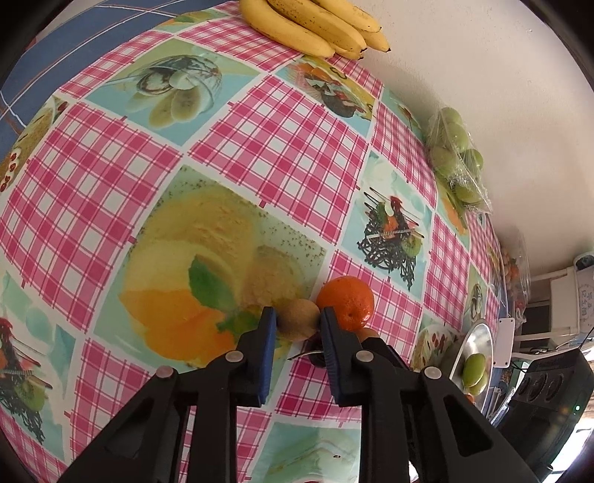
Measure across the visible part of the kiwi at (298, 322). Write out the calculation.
Real span ≈ 2.5 cm
Opposite edges: (296, 298), (301, 341)
Span in pixels = √((301 − 296)² + (341 − 298)²) = 43 px
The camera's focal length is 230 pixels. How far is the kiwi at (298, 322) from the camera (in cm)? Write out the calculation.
Depth = focal length × real span ÷ span in pixels = 230 × 2.5 ÷ 43 = 13.4 cm
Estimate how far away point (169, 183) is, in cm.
11.8
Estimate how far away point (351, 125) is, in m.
0.203
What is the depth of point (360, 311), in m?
0.130
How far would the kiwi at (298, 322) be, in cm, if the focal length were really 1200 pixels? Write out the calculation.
Depth = focal length × real span ÷ span in pixels = 1200 × 2.5 ÷ 43 = 69.8 cm
